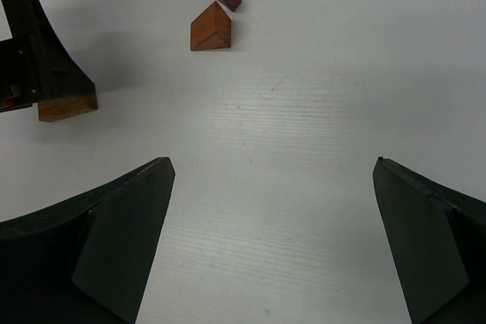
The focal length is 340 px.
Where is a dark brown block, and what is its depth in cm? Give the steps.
Position in the image: (52, 110)
Edges: (39, 112), (96, 105)
Apparent span = √((96 - 39)² + (112 - 105)²) = 57 px
Actual span ≈ 5.9 cm
Depth = focal length · actual span / apparent span = 340 · 5.9 / 57 = 35.2 cm
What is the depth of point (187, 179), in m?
0.315
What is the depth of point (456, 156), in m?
0.272
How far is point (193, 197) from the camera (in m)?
0.311
